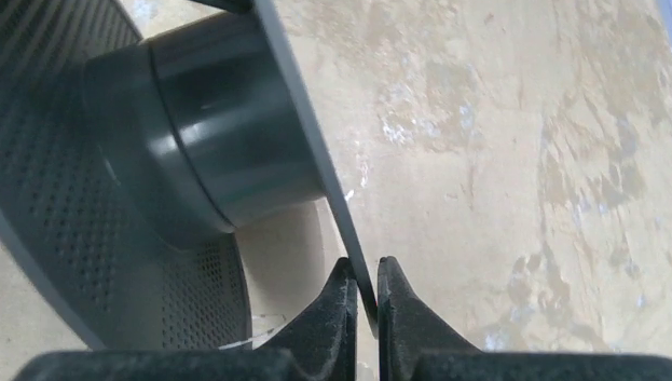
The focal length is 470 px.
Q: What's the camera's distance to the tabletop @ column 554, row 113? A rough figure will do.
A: Roughly 36 centimetres.
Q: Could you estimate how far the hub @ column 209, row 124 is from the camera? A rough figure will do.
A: Roughly 16 centimetres.
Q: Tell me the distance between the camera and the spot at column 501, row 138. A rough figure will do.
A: Roughly 35 centimetres.
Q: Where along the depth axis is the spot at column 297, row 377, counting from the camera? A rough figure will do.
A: Roughly 4 centimetres.
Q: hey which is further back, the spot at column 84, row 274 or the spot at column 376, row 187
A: The spot at column 376, row 187.
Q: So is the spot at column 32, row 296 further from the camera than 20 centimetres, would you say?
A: Yep.
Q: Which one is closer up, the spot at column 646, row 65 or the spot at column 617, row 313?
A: The spot at column 617, row 313.
